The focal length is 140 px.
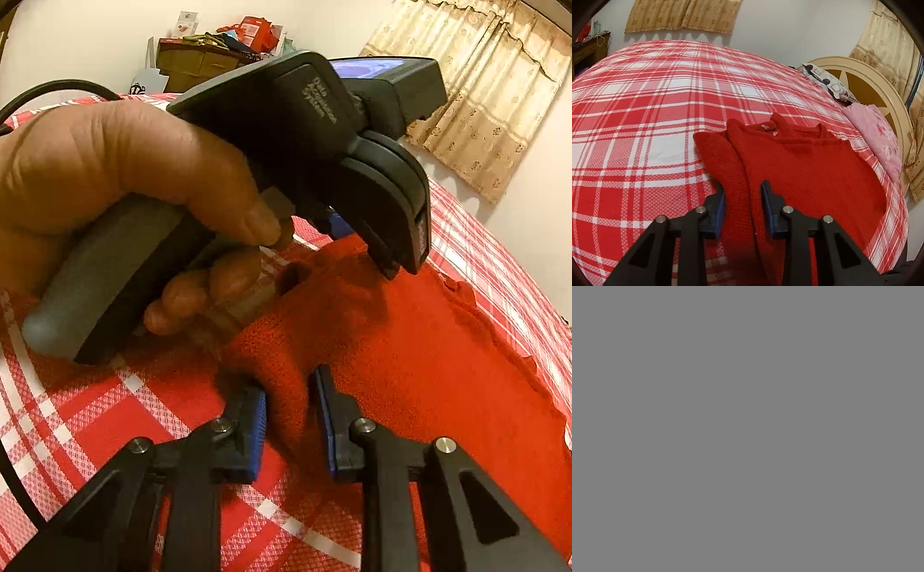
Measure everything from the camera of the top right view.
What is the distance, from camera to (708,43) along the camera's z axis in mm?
669

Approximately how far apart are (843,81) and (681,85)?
1275 mm

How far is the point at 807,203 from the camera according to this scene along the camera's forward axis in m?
0.120

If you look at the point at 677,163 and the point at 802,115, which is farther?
the point at 802,115

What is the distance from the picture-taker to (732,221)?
91mm

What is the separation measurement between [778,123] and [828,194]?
12.5 centimetres

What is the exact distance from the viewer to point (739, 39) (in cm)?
124.1

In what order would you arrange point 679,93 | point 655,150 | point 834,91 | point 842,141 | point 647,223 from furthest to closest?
point 834,91 → point 842,141 → point 679,93 → point 655,150 → point 647,223

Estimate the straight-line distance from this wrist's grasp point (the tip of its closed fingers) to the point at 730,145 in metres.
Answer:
0.041

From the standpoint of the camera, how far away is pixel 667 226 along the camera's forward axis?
2.41 inches

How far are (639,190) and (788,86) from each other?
483 mm

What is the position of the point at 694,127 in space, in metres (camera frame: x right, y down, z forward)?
(-0.058, -0.026, 0.147)

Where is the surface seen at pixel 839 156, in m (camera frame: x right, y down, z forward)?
(0.178, 0.013, 0.206)

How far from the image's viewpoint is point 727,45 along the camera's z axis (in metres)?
1.279

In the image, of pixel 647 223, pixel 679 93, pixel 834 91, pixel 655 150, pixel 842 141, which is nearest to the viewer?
pixel 647 223

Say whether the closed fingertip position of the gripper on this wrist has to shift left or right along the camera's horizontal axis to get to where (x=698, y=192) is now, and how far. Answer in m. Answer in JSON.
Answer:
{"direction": "left", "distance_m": 0.038}

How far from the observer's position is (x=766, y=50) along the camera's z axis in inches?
56.42

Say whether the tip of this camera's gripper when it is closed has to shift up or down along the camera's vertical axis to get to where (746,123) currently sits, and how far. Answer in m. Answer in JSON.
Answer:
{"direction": "up", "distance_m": 0.071}

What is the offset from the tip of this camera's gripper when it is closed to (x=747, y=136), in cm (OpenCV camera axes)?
(0.4, -5.0, 2.3)

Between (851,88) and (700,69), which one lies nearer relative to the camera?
(700,69)

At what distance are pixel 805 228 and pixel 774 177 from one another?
67 millimetres

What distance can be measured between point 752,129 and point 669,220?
0.132 metres

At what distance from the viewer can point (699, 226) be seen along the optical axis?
0.218ft

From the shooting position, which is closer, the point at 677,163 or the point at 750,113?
the point at 677,163

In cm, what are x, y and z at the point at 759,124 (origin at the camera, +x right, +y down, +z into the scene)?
(2.1, -3.5, 18.3)

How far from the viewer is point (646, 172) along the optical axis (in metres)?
0.096

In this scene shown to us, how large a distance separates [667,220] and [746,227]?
5.7cm
